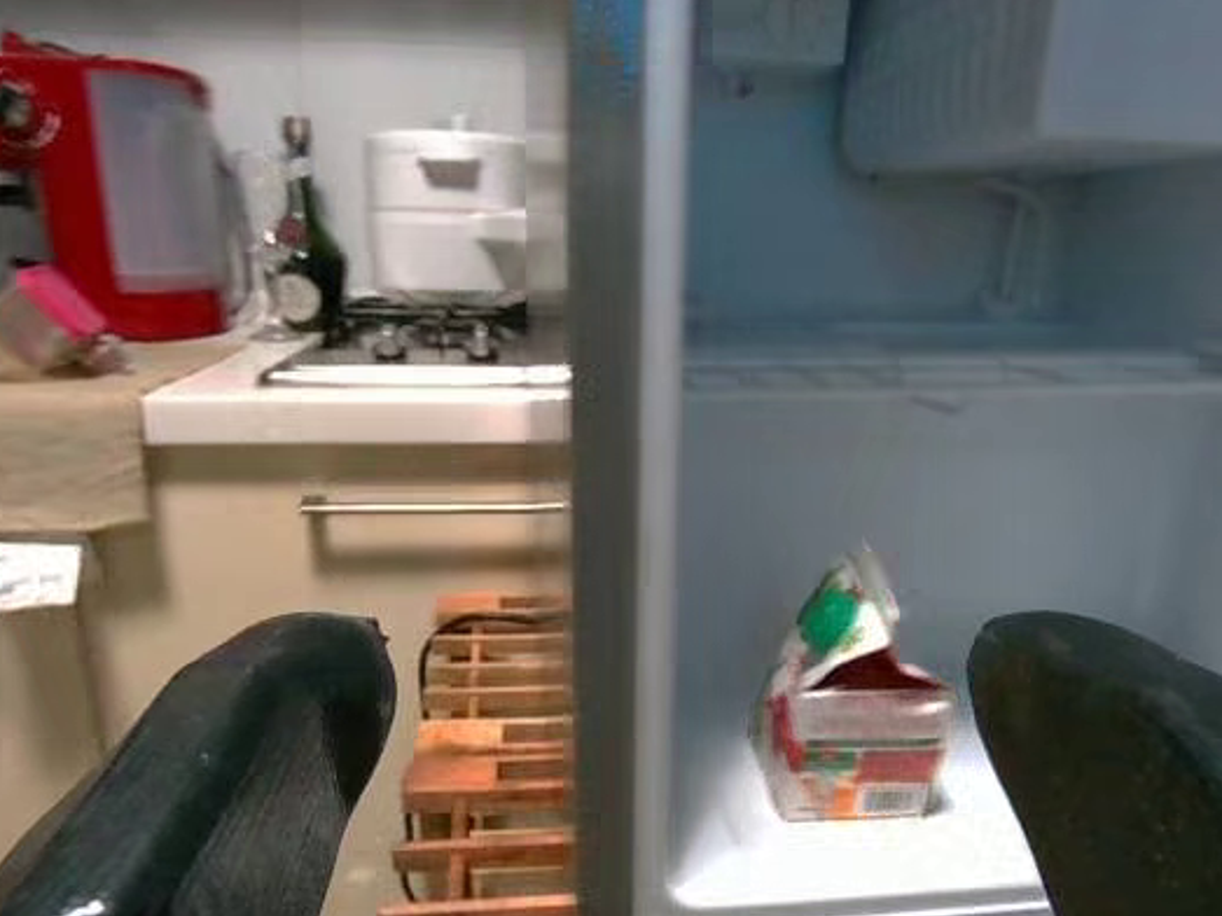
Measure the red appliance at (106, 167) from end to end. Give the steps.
Physical size: about 22.8 cm
Endpoints: (44, 226), (202, 79)
Size in pixels = sqrt((202 - 44)^2 + (226 - 79)^2) = 216 px
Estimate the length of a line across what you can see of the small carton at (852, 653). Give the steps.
Physical size: about 11.7 cm
Endpoints: (852, 559), (852, 819)
Size in pixels = 819 - 559 = 260 px
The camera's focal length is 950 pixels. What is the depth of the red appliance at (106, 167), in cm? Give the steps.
Distance = focal length * physical size / size in pixels = 950 * 22.8 / 216 = 100.3 cm
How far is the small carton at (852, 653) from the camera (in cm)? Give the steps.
Distance = focal length * physical size / size in pixels = 950 * 11.7 / 260 = 42.8 cm
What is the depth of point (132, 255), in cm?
97.2
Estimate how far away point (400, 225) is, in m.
0.973
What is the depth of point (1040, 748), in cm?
8.8
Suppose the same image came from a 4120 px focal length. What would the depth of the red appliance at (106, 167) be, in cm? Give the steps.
Distance = focal length * physical size / size in pixels = 4120 * 22.8 / 216 = 434.9 cm
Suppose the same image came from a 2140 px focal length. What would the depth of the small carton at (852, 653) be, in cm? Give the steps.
Distance = focal length * physical size / size in pixels = 2140 * 11.7 / 260 = 96.3 cm
